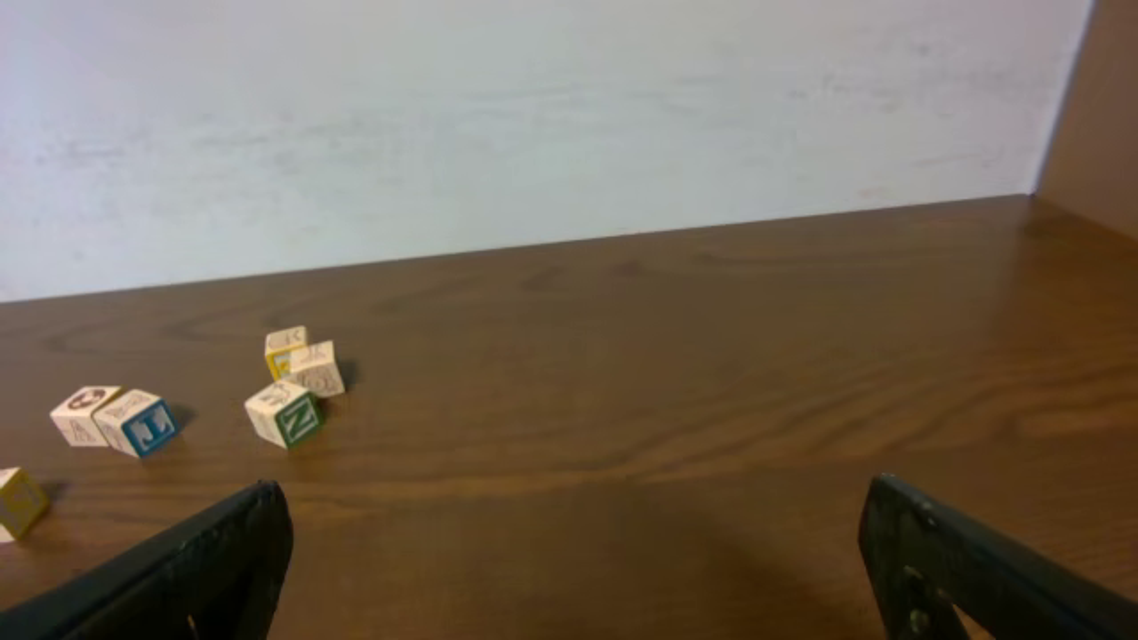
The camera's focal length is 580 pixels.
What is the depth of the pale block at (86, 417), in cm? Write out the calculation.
Real span ≈ 4.0 cm
Opposite edges: (86, 386), (86, 445)
Apparent span = 445 - 386 = 59 px
Distance = focal length · real span / apparent span = 580 · 4.0 / 59 = 39.3 cm
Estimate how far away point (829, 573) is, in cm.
26.8
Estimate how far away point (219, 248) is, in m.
0.595
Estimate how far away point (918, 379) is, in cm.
38.2
